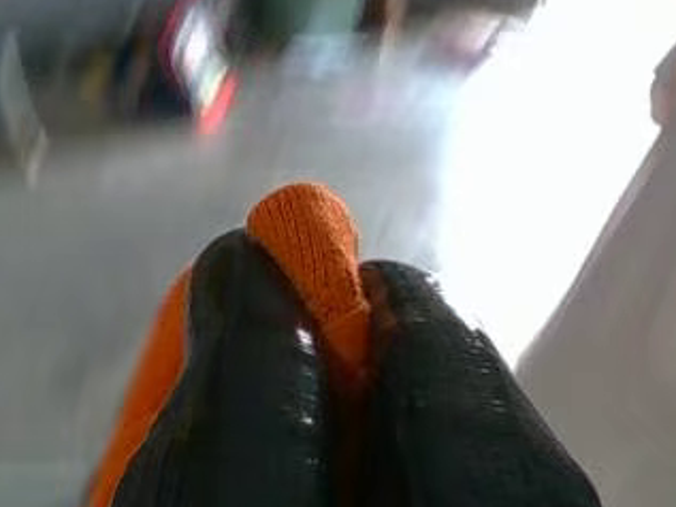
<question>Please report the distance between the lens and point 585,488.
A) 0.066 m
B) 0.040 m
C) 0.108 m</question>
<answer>A</answer>
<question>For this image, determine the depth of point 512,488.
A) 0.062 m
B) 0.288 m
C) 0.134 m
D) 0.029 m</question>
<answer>A</answer>
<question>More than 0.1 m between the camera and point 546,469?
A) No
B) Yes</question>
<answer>A</answer>
